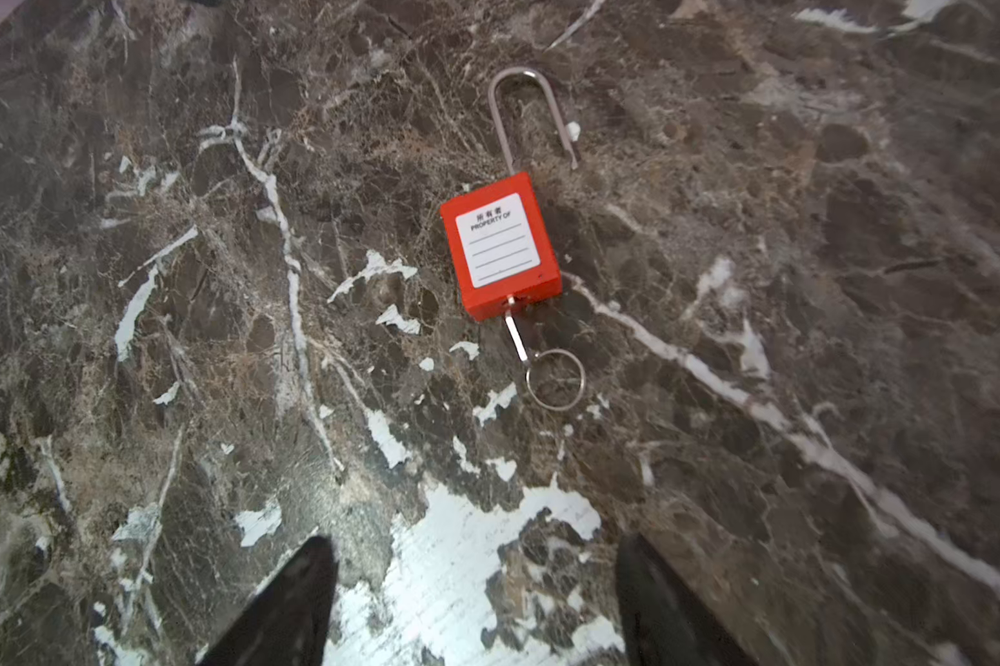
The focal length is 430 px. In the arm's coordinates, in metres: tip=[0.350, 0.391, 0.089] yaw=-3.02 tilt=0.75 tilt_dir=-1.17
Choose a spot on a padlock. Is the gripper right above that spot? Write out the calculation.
Padlock: pixel (506, 269)
Where the gripper would land: (517, 503)
Gap right in the picture ~ 0.001 m
Gap up in the picture ~ 0.082 m
Picture right, in the arm's axes = (cos(yaw), sin(yaw)) = (cos(-3.02), sin(-3.02)) = (-0.993, -0.121)
Picture up, in the arm's axes = (-sin(yaw), cos(yaw)) = (0.121, -0.993)
Move = gap right * picture right + gap up * picture up = 0.001 * (-0.993, -0.121) + 0.082 * (0.121, -0.993) = (0.009, -0.082) m
Goal = tip + move = (0.350, 0.391) + (0.009, -0.082) = (0.359, 0.309) m
Length of the move = sqrt(0.009**2 + (-0.082)**2) = 0.082 m
Lined up (within 0.02 m)? 0.082 >= 0.02, so no
